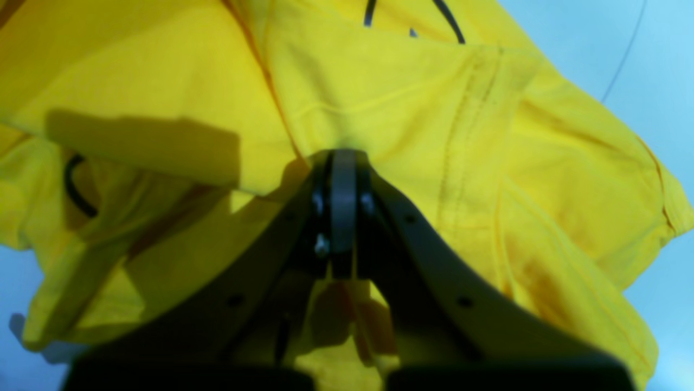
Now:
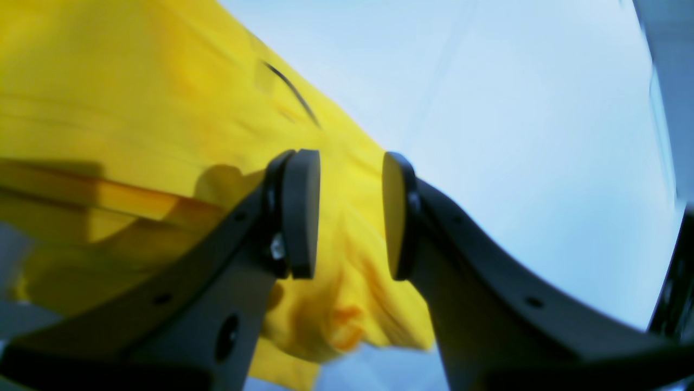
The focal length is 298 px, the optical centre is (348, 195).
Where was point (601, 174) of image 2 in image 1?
out of view
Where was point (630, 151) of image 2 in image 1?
out of view
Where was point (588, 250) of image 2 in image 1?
out of view
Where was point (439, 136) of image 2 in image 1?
[670, 52]
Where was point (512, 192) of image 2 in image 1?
out of view
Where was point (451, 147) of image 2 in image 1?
[687, 72]
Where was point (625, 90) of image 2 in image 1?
out of view
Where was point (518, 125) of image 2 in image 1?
out of view
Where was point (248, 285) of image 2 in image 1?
on the gripper
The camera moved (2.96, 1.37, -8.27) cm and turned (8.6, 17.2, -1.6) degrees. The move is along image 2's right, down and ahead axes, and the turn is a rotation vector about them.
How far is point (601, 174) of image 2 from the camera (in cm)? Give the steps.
In image 1: out of view, so can't triangulate
Depth ~ 52.2 cm
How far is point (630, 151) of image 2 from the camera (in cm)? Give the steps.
In image 1: out of view, so can't triangulate
Depth ~ 58.7 cm
